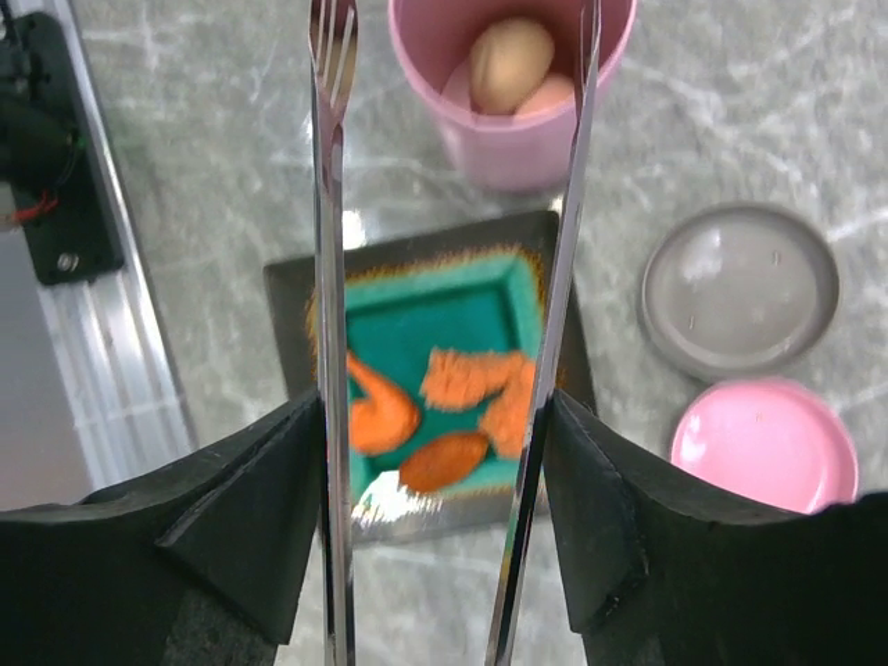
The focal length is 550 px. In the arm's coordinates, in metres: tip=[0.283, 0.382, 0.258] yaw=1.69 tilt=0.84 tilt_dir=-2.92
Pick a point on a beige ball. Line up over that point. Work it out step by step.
Beige ball: at (502, 64)
Where the gripper would land: (486, 343)
Error right in the image ~ 0.012 m
Error up in the image ~ 0.163 m
Image right, in the arm's axes = (cos(yaw), sin(yaw)) = (cos(1.69), sin(1.69)) = (-0.119, 0.993)
Image up, in the arm's axes = (-sin(yaw), cos(yaw)) = (-0.993, -0.119)
Move = error right * image right + error up * image up = 0.012 * (-0.119, 0.993) + 0.163 * (-0.993, -0.119) = (-0.163, -0.007) m
New position = tip + move = (0.283, 0.382) + (-0.163, -0.007) = (0.120, 0.375) m
Length of the move = sqrt((-0.163)**2 + (-0.007)**2) = 0.163 m
Lined up before the move (within 0.02 m)? 0.163 >= 0.02, so no
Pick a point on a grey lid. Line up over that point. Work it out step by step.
Grey lid: at (740, 290)
Where the gripper would land: (486, 343)
Error right in the image ~ 0.167 m
Error up in the image ~ 0.036 m
Image right, in the arm's axes = (cos(yaw), sin(yaw)) = (cos(1.69), sin(1.69)) = (-0.119, 0.993)
Image up, in the arm's axes = (-sin(yaw), cos(yaw)) = (-0.993, -0.119)
Move = error right * image right + error up * image up = 0.167 * (-0.119, 0.993) + 0.036 * (-0.993, -0.119) = (-0.056, 0.162) m
New position = tip + move = (0.283, 0.382) + (-0.056, 0.162) = (0.227, 0.544) m
Length of the move = sqrt((-0.056)**2 + 0.162**2) = 0.171 m
Lined up before the move (within 0.02 m)? 0.171 >= 0.02, so no
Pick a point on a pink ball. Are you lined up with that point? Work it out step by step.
Pink ball: at (545, 95)
Where the gripper would land: (486, 343)
Error right in the image ~ 0.037 m
Error up in the image ~ 0.148 m
Image right, in the arm's axes = (cos(yaw), sin(yaw)) = (cos(1.69), sin(1.69)) = (-0.119, 0.993)
Image up, in the arm's axes = (-sin(yaw), cos(yaw)) = (-0.993, -0.119)
Move = error right * image right + error up * image up = 0.037 * (-0.119, 0.993) + 0.148 * (-0.993, -0.119) = (-0.151, 0.019) m
New position = tip + move = (0.283, 0.382) + (-0.151, 0.019) = (0.132, 0.401) m
Length of the move = sqrt((-0.151)**2 + 0.019**2) = 0.152 m
Lined up (within 0.02 m)? 0.152 >= 0.02, so no
